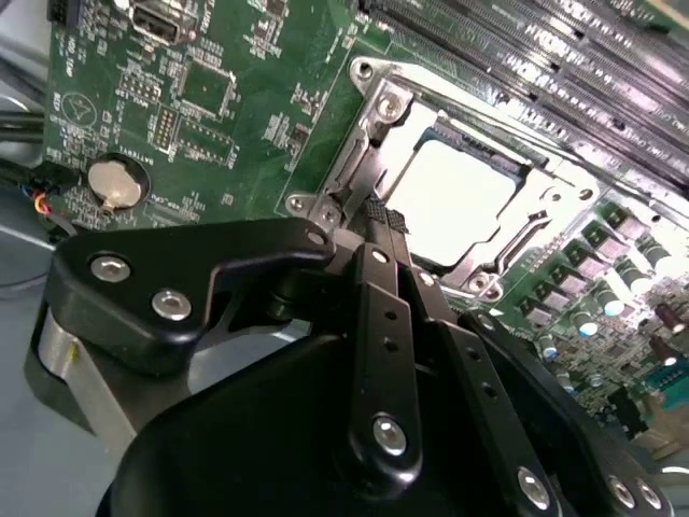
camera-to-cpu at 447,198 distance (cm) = 15.5
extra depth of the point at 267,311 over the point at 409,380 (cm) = 3.3
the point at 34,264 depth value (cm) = 17.2
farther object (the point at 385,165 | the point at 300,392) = point at 385,165
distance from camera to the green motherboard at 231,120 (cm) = 15.1
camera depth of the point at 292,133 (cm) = 15.2
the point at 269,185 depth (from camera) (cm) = 16.5
